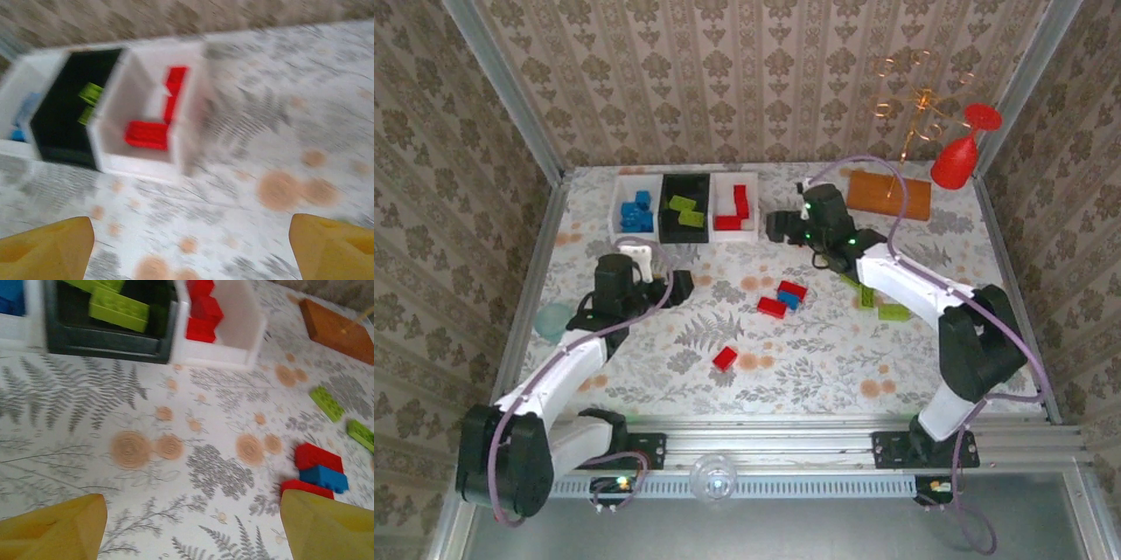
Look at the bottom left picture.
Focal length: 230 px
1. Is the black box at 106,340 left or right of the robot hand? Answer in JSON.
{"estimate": "left"}
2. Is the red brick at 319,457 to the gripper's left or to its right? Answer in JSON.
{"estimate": "right"}
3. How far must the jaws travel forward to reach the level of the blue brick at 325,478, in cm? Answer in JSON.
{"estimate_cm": 14.6}
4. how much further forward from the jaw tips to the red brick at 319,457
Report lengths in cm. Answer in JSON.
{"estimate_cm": 17.6}
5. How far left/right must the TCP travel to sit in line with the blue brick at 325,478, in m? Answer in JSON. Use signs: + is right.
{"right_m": 0.163}
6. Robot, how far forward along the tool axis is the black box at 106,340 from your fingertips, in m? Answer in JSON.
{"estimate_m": 0.165}
